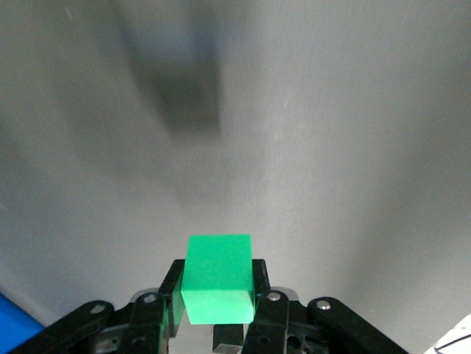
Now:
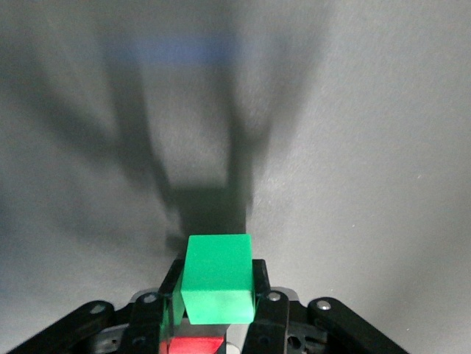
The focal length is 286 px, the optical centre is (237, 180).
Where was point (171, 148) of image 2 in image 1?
hidden
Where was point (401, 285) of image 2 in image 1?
hidden
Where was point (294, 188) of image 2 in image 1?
hidden
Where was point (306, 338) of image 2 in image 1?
on the gripper
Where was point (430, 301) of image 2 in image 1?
hidden
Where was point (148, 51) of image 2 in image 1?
hidden
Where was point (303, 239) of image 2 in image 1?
hidden
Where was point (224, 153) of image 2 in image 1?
hidden
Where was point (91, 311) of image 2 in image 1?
on the gripper
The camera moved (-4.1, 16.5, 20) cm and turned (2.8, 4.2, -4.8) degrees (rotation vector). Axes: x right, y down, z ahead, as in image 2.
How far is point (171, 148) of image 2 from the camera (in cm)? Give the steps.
Match in image 1: hidden, so can't triangulate
Estimated depth ≈ 14.1 cm
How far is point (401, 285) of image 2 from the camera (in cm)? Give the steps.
Match in image 1: hidden, so can't triangulate
Estimated depth ≈ 22.3 cm
